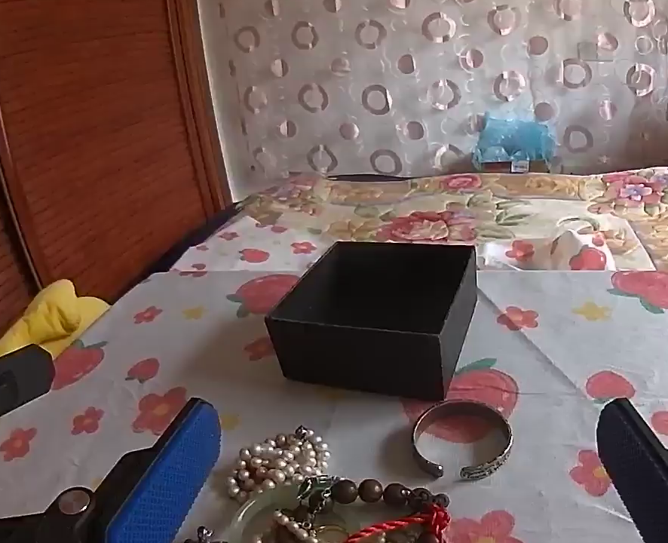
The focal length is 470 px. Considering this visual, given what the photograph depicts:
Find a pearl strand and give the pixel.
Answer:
(280, 459)

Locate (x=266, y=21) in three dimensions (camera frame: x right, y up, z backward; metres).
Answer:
(-0.374, 1.226, -2.055)

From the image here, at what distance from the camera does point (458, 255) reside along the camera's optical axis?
1.218 feet

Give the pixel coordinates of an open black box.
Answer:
(378, 320)

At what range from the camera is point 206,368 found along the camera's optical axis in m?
0.38

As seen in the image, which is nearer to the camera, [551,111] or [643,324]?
[643,324]

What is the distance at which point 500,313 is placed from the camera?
373 mm

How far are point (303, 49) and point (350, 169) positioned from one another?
25.72 inches

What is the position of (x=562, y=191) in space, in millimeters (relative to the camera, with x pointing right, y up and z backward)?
(680, 244, -1265)

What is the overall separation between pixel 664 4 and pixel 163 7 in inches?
79.03

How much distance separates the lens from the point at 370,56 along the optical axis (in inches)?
78.69

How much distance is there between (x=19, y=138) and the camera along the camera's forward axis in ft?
2.61

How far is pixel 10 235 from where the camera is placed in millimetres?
818

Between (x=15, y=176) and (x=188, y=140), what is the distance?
2.180ft

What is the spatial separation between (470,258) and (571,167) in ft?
6.29

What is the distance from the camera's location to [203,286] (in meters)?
0.52

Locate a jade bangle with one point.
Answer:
(253,516)

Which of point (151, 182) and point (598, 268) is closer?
point (598, 268)

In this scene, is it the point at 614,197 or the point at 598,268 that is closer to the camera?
the point at 598,268

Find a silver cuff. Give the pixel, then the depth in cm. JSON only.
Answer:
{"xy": [461, 437], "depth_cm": 26.7}

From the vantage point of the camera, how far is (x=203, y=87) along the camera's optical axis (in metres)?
2.20
